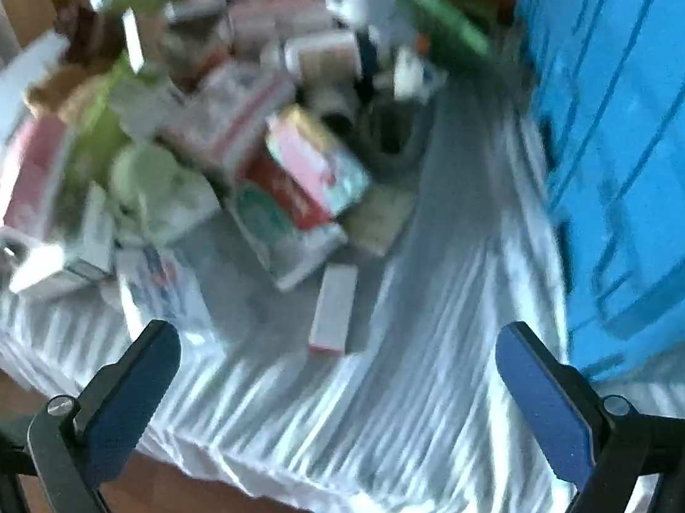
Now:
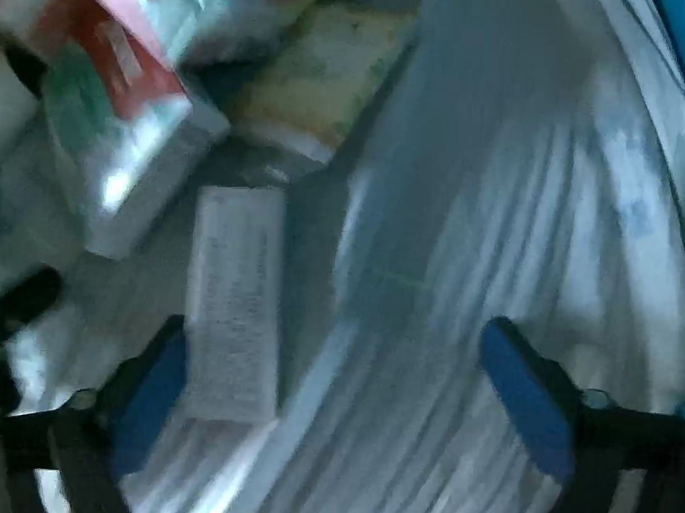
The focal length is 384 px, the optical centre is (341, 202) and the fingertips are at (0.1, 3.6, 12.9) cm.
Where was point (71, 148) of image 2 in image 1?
[261, 237]
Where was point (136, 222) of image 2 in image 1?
[300, 276]
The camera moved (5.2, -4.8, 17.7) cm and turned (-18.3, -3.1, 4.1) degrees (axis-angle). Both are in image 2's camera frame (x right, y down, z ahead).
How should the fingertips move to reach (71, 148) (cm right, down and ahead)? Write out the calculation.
Same point in image 1: (261, 237)
Lens distortion: too large to triangulate
Estimated depth ≈ 13.3 cm
Right of the camera ≈ -11.6 cm
Down from the camera ≈ -2.3 cm
Offset = (right, down, depth) − fingertips = (-11.6, -2.3, 13.3) − (0.1, 3.6, 12.9) = (-11.7, -5.9, 0.4) cm
Would closing now pinch that exact spot? no
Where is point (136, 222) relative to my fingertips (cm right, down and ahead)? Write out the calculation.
Same point in image 1: (300, 276)
Lens distortion: too large to triangulate
Estimated depth ≈ 13.3 cm
Right of the camera ≈ -7.9 cm
Down from the camera ≈ 0.8 cm
Offset = (right, down, depth) − fingertips = (-7.9, 0.8, 13.3) − (0.1, 3.6, 12.9) = (-8.0, -2.8, 0.4) cm
Would closing now pinch that exact spot? no
